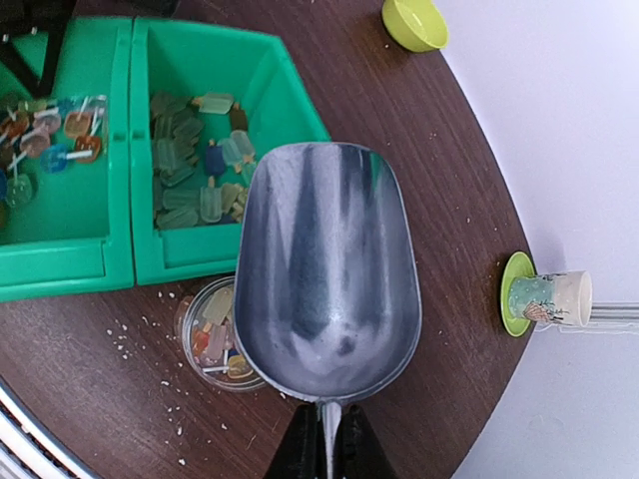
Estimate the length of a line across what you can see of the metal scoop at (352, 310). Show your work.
Real size: about 5.8 cm
Edges: (234, 310), (420, 310)
Apparent size = 420 - 234 = 186 px
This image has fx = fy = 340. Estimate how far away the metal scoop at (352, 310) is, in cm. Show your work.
Depth = focal length * real size / apparent size = 340 * 5.8 / 186 = 10.6 cm
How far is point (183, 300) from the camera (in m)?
0.259
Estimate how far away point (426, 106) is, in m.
0.452
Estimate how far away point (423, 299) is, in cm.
41.2
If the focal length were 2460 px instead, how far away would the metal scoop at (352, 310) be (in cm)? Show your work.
Depth = focal length * real size / apparent size = 2460 * 5.8 / 186 = 76.7 cm
